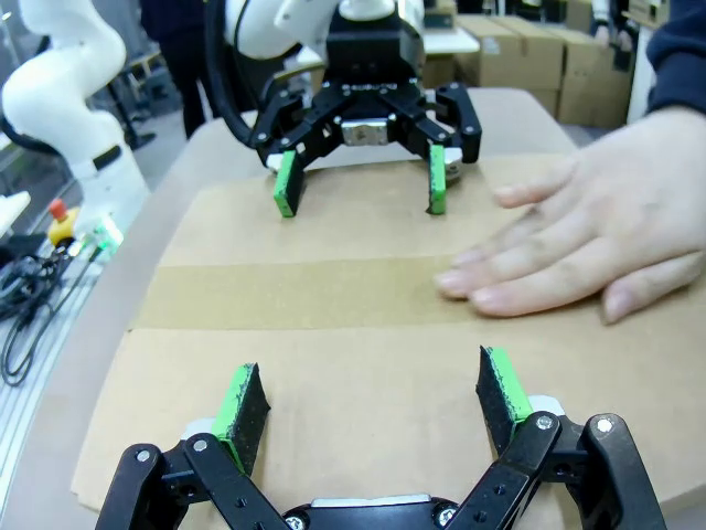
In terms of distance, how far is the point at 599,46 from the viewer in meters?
1.788

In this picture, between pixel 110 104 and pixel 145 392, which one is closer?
pixel 145 392

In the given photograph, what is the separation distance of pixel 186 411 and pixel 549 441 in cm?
12.7

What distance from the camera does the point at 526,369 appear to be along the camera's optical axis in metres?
0.136

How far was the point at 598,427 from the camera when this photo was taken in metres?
0.081

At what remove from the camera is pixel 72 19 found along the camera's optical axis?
399 mm

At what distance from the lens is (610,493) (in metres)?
0.065

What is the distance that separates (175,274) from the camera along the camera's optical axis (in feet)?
0.660

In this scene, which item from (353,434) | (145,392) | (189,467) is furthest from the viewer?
(145,392)

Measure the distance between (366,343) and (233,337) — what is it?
0.058 metres

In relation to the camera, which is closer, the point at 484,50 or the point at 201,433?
the point at 201,433

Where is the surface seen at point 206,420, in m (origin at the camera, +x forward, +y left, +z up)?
(0.107, 0.043, -0.043)

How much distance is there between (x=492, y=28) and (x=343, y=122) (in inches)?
91.31

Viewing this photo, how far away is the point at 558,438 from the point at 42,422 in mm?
389

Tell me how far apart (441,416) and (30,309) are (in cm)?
78.0

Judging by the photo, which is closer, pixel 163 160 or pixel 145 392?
pixel 145 392

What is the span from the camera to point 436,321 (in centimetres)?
16.2

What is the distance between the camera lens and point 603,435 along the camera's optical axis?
0.257ft

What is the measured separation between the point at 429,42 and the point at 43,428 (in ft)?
4.354

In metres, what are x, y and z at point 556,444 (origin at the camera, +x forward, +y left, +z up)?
(0.086, -0.051, -0.043)

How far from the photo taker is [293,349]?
0.157 m

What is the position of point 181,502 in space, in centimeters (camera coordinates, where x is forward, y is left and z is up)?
(9.0, 4.7, -6.3)

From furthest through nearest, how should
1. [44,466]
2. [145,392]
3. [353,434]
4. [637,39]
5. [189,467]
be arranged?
1. [637,39]
2. [44,466]
3. [145,392]
4. [353,434]
5. [189,467]
